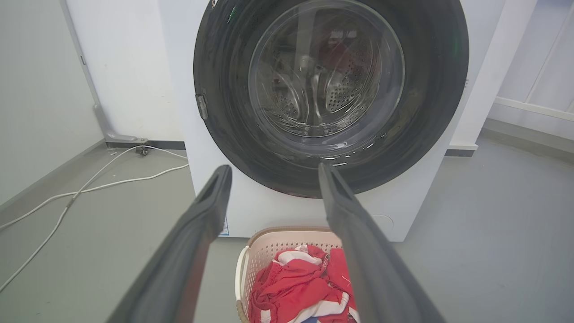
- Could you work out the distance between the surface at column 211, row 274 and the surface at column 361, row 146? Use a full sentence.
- The actual distance between the surface at column 211, row 274 and the surface at column 361, row 146 is close to 51.6 centimetres.
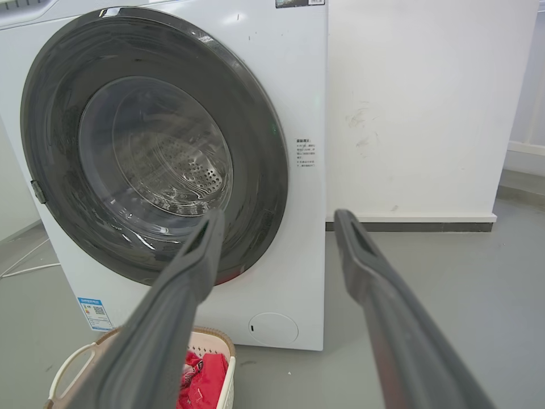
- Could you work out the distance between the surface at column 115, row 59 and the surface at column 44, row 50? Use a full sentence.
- The actual distance between the surface at column 115, row 59 and the surface at column 44, row 50 is close to 11.2 centimetres.
